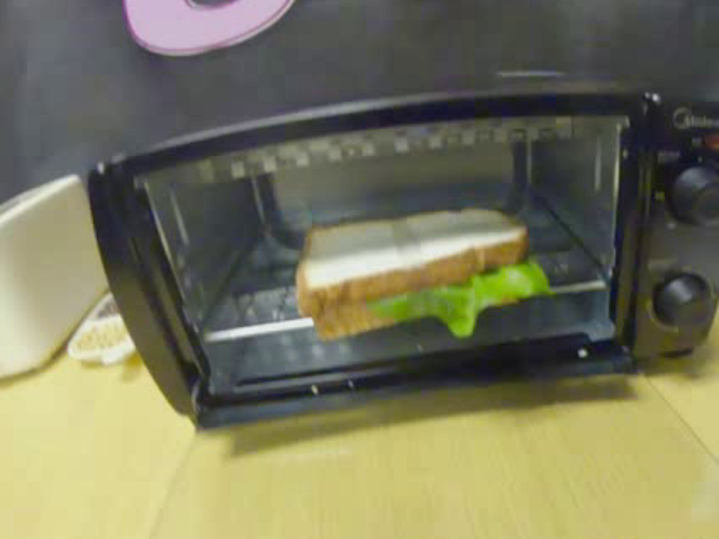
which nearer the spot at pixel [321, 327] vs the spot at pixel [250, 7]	spot at pixel [321, 327]
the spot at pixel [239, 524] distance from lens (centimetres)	25.9
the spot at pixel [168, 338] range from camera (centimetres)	30.4
